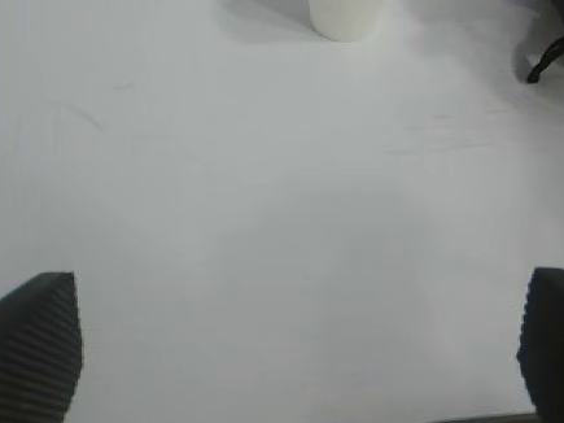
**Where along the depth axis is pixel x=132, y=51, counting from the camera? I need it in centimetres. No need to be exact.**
49 centimetres.

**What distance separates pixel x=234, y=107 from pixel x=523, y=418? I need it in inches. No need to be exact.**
10 inches.

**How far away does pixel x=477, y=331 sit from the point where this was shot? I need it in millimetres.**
375 millimetres.

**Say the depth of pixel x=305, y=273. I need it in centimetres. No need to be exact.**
40 centimetres.

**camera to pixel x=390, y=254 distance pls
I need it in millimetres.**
401 millimetres.

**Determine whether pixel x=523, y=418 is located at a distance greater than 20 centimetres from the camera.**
Yes.

